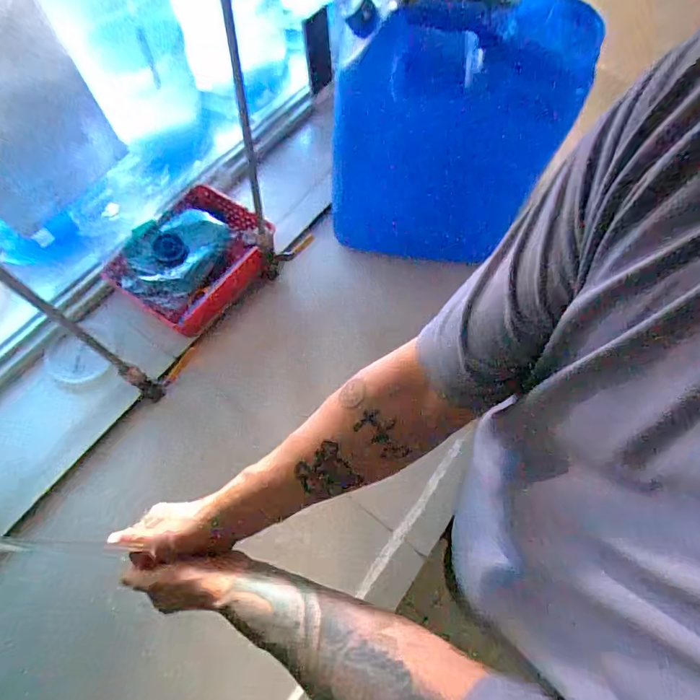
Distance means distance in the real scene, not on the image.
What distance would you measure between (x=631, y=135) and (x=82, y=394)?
83.3 cm

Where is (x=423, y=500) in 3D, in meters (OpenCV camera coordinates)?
(0.118, 0.242, 0.717)

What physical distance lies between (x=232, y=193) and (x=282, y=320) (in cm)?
30.4

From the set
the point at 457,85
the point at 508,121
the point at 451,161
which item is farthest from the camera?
the point at 451,161

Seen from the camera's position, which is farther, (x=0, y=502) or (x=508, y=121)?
(x=0, y=502)

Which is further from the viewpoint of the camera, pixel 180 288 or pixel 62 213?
pixel 180 288

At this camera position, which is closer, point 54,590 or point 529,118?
point 529,118

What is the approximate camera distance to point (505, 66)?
0.525 meters

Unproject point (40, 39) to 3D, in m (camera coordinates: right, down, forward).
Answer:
(-0.355, -0.356, 0.510)

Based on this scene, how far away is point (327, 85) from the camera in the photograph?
983 mm

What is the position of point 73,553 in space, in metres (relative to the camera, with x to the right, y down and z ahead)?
(-0.459, 0.337, 0.738)

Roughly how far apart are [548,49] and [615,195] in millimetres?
435

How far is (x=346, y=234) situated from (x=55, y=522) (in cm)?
69.9

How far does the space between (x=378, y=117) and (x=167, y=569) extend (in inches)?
23.85

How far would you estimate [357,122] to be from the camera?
635 mm

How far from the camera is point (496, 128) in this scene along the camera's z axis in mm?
635

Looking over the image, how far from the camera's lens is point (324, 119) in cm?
104.3

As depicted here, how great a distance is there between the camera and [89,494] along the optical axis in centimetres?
76.2

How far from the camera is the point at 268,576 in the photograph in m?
0.405

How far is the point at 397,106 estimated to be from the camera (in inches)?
23.30

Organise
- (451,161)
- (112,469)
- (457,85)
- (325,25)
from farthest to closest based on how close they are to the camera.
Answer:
(325,25)
(112,469)
(451,161)
(457,85)

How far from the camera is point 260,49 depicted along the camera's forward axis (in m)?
1.065

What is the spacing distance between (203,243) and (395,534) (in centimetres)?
60.9
